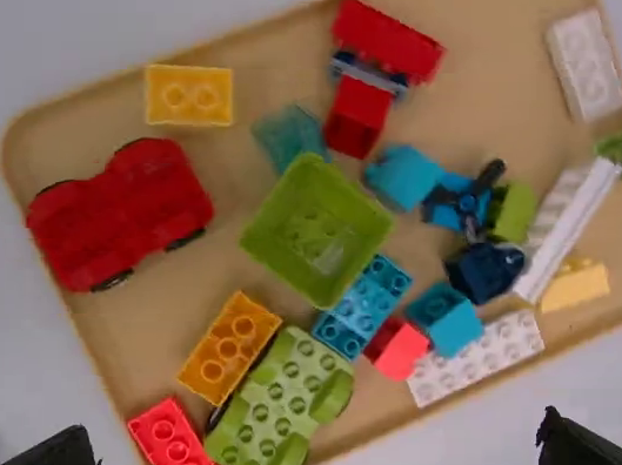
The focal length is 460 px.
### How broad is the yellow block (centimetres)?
3.3

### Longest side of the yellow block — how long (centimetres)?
4.8

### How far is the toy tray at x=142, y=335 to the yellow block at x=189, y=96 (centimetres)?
14.5

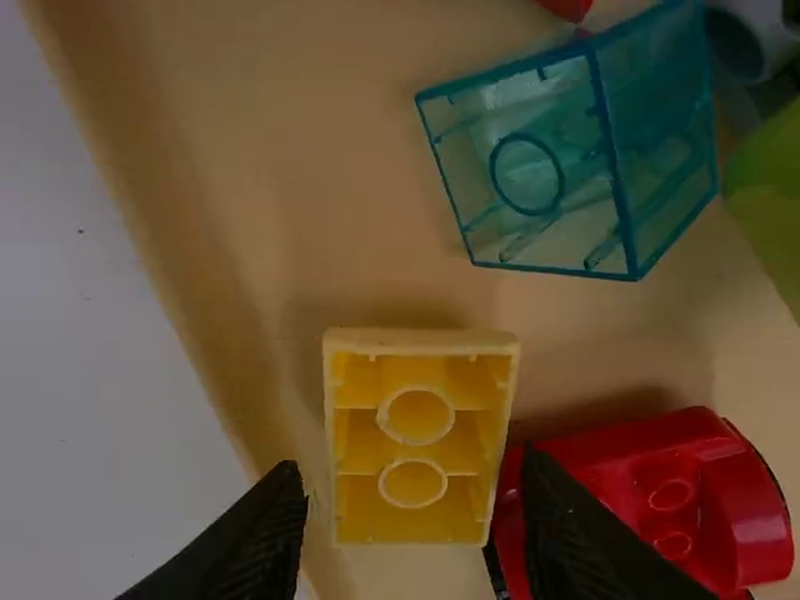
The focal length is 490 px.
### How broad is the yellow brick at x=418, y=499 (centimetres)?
3.2

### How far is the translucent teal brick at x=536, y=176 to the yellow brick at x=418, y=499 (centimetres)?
6.2

